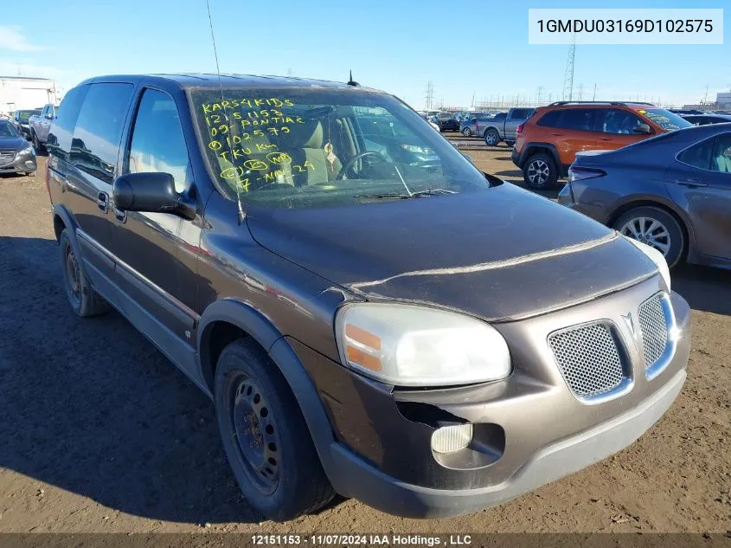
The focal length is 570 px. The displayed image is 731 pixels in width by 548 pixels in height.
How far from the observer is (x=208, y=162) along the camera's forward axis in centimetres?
276

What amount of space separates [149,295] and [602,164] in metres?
4.95

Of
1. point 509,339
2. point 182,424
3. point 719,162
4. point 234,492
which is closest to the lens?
point 509,339

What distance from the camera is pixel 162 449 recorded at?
3.02m

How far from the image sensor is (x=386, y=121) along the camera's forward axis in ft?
11.7

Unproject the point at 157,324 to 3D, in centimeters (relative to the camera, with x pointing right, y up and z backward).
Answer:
(-117, -28, -324)

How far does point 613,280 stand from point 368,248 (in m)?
0.94

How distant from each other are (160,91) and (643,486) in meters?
3.24

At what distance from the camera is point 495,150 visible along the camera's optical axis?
2714cm

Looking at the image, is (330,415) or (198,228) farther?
(198,228)

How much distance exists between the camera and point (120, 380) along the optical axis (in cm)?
376

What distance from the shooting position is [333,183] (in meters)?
2.92

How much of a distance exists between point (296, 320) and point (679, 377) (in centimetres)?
159

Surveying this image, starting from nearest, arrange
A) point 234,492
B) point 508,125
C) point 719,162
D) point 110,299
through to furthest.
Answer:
point 234,492
point 110,299
point 719,162
point 508,125

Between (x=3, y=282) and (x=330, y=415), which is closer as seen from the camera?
(x=330, y=415)

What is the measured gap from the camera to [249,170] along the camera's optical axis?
279 centimetres

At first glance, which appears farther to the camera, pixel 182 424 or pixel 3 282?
pixel 3 282

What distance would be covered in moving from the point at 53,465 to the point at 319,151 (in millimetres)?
2106

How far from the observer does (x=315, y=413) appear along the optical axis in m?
2.02

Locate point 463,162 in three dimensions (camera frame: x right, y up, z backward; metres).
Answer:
(0.60, 0.69, -3.55)

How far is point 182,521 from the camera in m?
2.51

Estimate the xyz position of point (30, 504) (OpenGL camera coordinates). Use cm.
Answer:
(-154, -106, -263)

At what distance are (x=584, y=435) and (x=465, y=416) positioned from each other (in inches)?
19.0
